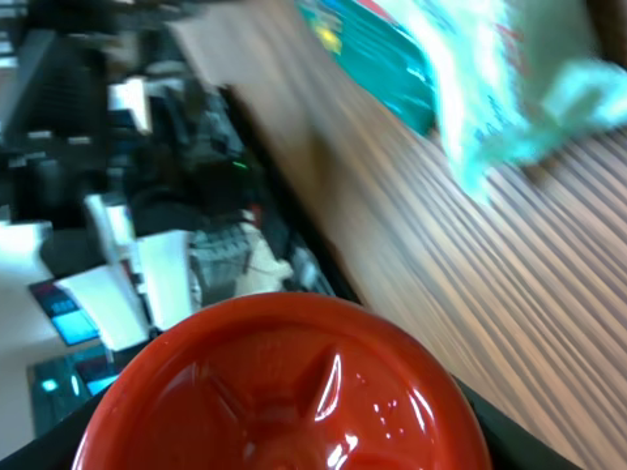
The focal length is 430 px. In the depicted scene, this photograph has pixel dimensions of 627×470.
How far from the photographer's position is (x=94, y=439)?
0.063 m

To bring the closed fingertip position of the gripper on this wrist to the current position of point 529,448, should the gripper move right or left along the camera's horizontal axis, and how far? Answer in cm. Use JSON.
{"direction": "right", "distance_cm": 3.7}

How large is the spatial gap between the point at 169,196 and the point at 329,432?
1.148 ft

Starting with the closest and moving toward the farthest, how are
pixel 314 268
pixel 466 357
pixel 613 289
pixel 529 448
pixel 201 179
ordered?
pixel 529 448 → pixel 613 289 → pixel 466 357 → pixel 314 268 → pixel 201 179

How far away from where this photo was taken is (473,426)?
2.67 inches

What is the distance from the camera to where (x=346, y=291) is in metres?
0.375

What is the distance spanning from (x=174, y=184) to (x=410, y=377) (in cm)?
36.8

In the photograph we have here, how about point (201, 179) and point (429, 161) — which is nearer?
point (429, 161)

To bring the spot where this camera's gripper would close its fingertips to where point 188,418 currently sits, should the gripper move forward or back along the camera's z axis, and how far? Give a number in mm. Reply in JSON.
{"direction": "back", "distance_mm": 17}

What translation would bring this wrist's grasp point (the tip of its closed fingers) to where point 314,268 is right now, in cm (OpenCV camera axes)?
(0.6, -0.4, 29.3)

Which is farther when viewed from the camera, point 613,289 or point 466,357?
point 466,357

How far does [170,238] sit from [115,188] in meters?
0.075

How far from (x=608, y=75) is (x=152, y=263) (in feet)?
1.361

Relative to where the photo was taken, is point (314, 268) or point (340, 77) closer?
point (340, 77)

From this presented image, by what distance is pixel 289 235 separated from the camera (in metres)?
0.415

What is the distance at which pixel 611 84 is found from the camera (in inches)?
5.61

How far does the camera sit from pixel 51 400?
3265mm

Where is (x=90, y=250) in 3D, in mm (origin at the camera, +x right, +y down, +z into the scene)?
(-215, 14, 395)

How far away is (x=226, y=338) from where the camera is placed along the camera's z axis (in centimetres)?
8.3

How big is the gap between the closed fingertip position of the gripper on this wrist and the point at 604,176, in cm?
15.1

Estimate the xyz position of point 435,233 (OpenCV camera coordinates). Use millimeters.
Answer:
(74, -1, 263)

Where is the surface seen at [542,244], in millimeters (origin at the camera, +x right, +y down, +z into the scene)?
(106, 5, 201)

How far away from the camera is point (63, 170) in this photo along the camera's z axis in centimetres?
33.3

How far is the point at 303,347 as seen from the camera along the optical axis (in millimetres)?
84

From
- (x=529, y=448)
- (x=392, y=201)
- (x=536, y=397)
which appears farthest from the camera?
(x=392, y=201)

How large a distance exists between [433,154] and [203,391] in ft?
0.676

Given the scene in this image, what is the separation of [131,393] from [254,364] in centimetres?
2.3
